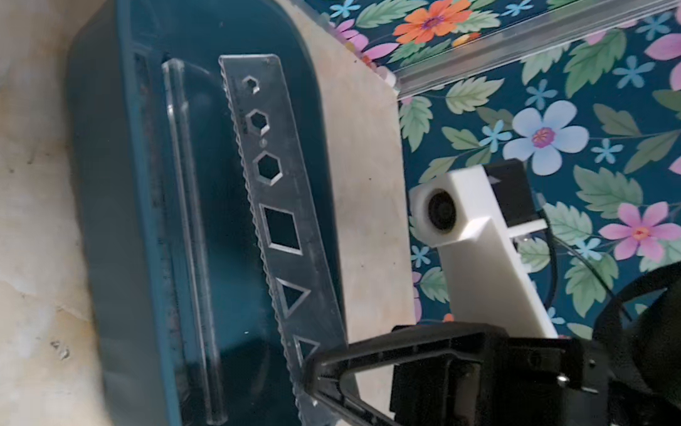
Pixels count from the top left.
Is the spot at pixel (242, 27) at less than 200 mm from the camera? No.
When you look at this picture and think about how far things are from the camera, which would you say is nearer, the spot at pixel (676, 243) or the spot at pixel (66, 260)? spot at pixel (66, 260)
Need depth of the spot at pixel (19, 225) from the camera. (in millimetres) 161
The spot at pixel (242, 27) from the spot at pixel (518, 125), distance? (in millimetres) 513
